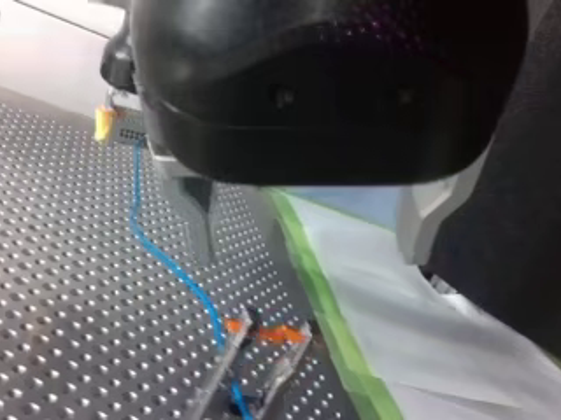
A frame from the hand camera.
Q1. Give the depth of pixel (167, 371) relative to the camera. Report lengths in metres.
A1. 0.384 metres

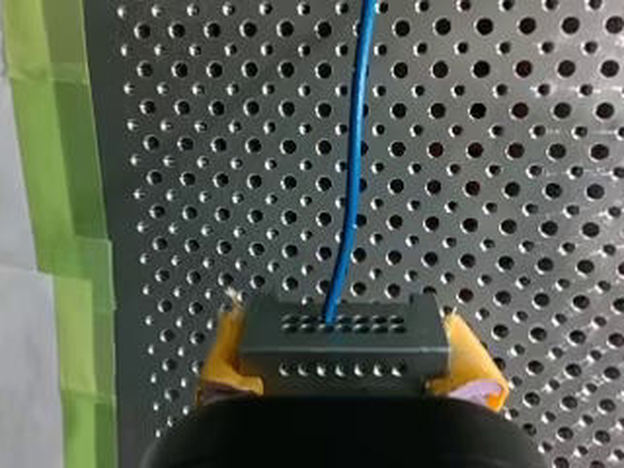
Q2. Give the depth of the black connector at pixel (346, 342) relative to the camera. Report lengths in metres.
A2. 0.114 metres

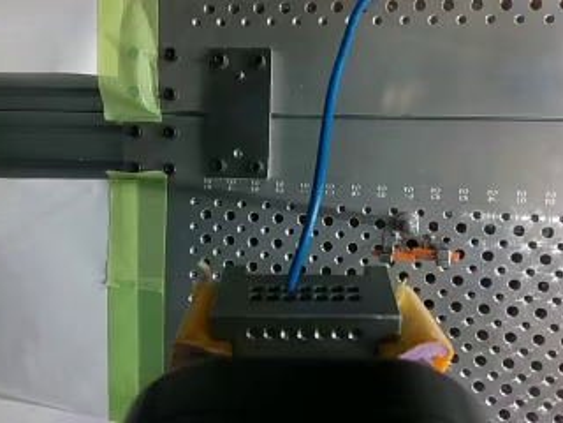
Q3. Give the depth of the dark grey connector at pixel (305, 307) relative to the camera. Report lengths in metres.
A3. 0.114 metres

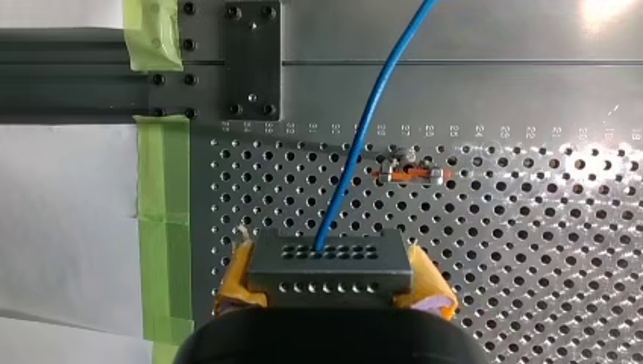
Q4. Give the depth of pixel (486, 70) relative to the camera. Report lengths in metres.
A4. 0.373 metres

